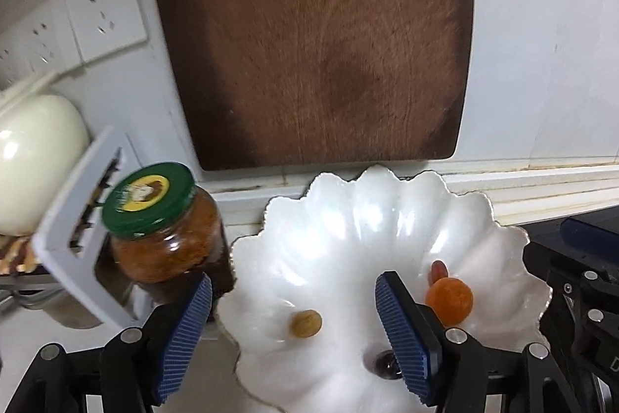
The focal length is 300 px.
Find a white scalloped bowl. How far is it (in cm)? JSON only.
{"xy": [372, 177], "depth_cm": 32.8}
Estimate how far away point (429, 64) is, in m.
0.23
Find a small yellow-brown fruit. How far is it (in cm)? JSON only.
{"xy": [306, 323], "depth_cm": 24.6}
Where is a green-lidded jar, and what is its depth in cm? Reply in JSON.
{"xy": [162, 226], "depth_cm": 19.9}
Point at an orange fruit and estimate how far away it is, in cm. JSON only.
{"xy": [448, 298], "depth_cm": 22.8}
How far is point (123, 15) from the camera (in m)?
0.22
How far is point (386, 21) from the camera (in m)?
0.21
